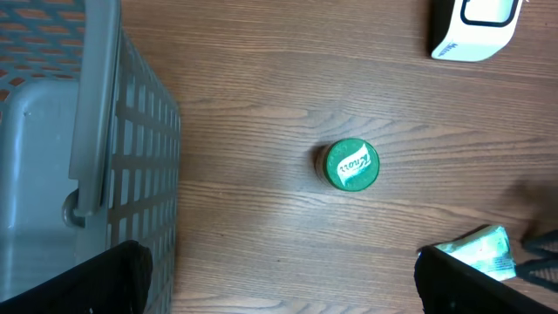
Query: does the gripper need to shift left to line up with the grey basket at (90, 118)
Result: Yep.
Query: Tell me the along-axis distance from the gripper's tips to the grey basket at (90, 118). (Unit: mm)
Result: About 71mm.
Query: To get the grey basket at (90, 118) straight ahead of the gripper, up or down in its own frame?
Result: Up.
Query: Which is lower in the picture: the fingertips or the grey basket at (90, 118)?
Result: The fingertips.
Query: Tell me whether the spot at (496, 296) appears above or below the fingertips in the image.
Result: Below.
